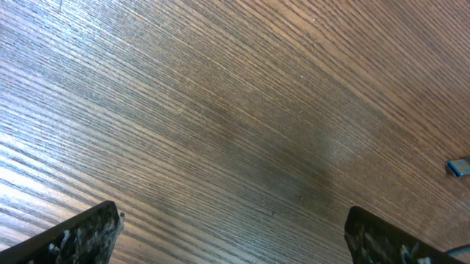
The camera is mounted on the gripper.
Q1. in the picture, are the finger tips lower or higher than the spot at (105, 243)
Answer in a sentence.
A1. In the picture, the finger tips appear higher than the spot at (105, 243).

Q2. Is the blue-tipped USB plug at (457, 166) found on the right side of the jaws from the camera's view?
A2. Yes.

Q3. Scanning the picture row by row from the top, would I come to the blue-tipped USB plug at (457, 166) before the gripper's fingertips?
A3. Yes.

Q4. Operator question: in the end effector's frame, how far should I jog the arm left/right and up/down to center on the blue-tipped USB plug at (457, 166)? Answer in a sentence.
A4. In gripper coordinates, pointing the fingers straight at the blue-tipped USB plug at (457, 166) calls for a shift of 7 inches to the right and 1 inch down.

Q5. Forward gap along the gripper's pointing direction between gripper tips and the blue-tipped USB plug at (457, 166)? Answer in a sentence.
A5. Along where the gripper points, the separation between its tips and the blue-tipped USB plug at (457, 166) is 3 inches.

